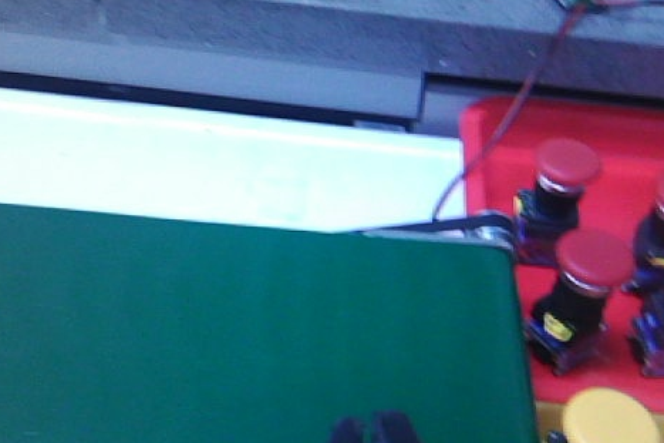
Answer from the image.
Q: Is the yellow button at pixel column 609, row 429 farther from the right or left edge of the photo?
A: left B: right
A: A
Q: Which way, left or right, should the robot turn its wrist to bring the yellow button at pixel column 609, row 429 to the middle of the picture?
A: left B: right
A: B
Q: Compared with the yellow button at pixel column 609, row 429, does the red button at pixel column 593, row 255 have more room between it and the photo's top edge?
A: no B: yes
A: A
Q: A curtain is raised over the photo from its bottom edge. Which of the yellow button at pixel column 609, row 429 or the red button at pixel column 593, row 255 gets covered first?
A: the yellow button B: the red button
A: A
